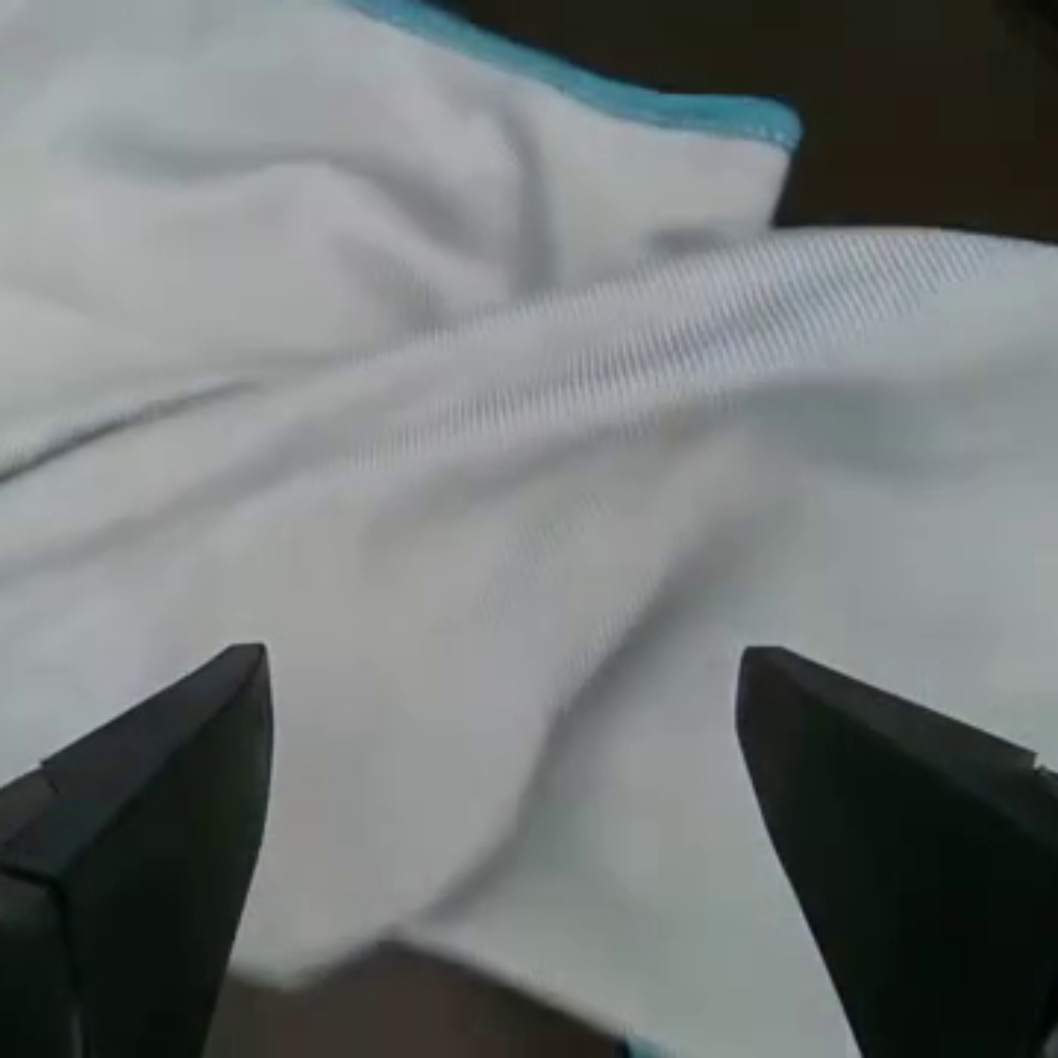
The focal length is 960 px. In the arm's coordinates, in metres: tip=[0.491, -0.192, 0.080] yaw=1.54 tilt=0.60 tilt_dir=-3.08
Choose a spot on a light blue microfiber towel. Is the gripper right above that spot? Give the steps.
Light blue microfiber towel: at (454, 383)
Going straight down, the gripper lands at: (513, 728)
Gap right in the picture: about -0.008 m
Gap up in the picture: about 0.053 m
Picture right, in the arm's axes = (cos(yaw), sin(yaw)) = (cos(1.54), sin(1.54)) = (0.031, 1.000)
Picture up, in the arm's axes = (-sin(yaw), cos(yaw)) = (-1.000, 0.031)
Move = gap right * picture right + gap up * picture up = -0.008 * (0.031, 1.000) + 0.053 * (-1.000, 0.031) = (-0.053, -0.006) m
Target = tip + move = (0.491, -0.192) + (-0.053, -0.006) = (0.438, -0.198) m
Distance to move = sqrt((-0.053)^2 + (-0.006)^2) = 0.053 m
Lined up (within 0.02 m)? 0.053 >= 0.02, so no
